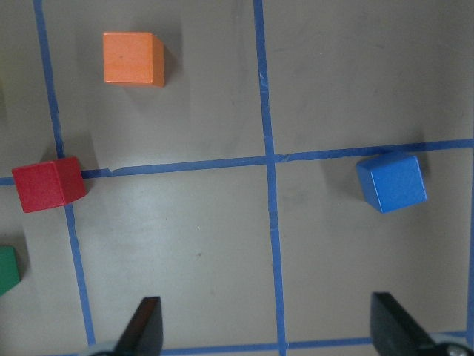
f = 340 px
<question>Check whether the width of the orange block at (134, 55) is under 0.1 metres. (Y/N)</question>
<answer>Y</answer>
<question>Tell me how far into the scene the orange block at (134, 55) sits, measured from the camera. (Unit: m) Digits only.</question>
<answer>0.334</answer>
